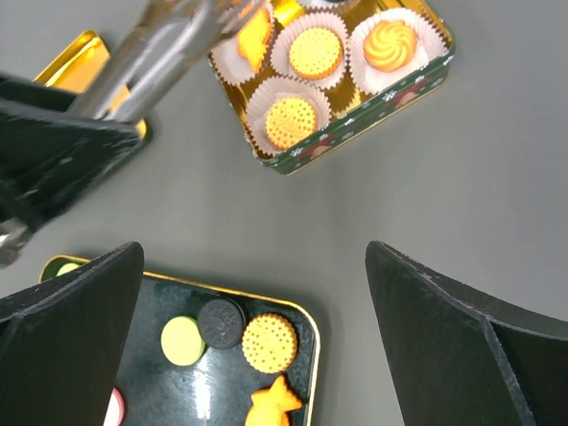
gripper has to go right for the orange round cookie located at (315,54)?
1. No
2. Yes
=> 2
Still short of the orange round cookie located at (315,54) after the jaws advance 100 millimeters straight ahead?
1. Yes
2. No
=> 1
